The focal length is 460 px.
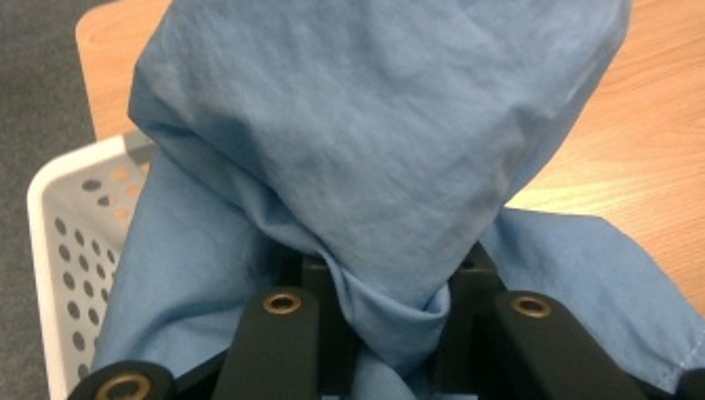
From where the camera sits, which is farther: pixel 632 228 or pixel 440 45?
pixel 632 228

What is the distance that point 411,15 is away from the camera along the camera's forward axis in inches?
3.16

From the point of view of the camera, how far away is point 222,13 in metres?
0.083

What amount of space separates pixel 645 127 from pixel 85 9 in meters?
1.414

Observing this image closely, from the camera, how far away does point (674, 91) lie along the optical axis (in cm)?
32.3

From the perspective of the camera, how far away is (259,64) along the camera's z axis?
0.081 metres

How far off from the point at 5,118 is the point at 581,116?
127.9 cm

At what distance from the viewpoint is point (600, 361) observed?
0.061 meters

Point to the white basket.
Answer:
(70, 224)

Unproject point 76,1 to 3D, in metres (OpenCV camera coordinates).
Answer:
(-0.775, -0.559, 1.269)

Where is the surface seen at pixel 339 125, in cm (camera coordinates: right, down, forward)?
(-0.2, -1.3, 7.8)

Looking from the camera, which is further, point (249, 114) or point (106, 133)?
point (106, 133)

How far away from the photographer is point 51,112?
1.097 m

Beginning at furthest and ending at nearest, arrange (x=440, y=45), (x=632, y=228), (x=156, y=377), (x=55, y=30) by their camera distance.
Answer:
(x=55, y=30) > (x=632, y=228) > (x=440, y=45) > (x=156, y=377)

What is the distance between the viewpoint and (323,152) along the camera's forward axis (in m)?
0.078

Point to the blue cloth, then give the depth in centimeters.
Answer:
[377, 121], 7.8 centimeters

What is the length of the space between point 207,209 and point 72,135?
117.1 cm

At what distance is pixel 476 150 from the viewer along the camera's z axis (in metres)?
0.078
